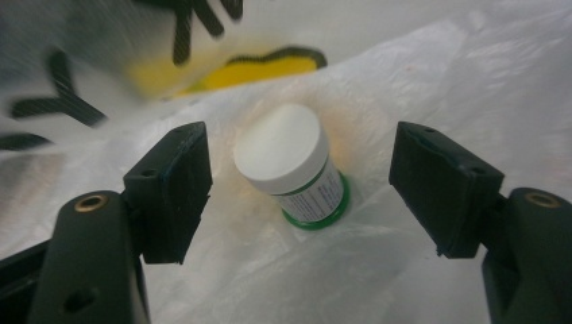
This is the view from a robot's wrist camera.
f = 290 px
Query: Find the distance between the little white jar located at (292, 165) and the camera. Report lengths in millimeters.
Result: Approx. 115 millimeters
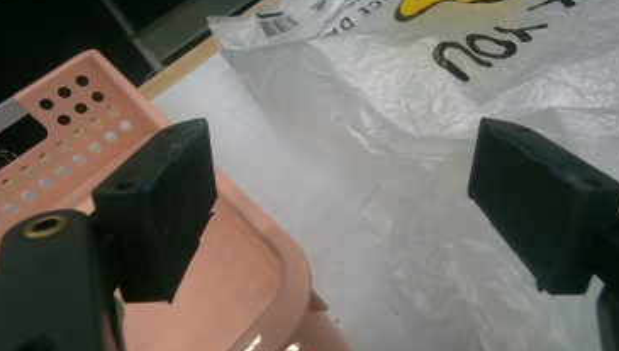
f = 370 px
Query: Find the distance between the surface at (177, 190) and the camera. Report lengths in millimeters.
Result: Approx. 88 millimeters
